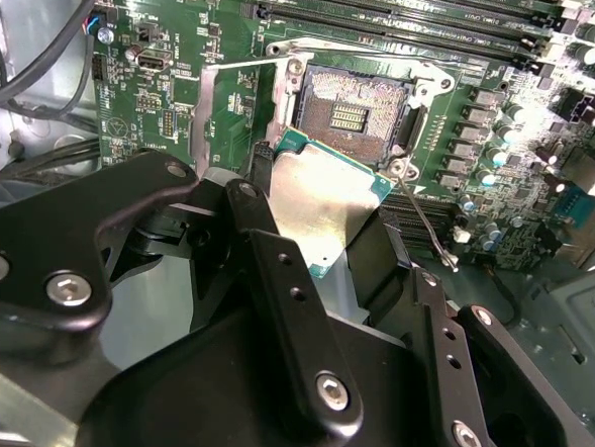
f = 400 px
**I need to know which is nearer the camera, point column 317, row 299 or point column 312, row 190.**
Point column 317, row 299

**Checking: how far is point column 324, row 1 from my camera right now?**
191 millimetres

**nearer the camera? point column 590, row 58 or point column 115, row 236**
Point column 115, row 236

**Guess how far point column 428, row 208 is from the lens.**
261 millimetres

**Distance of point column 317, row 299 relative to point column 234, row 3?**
170 millimetres

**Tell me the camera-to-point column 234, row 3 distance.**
194 millimetres

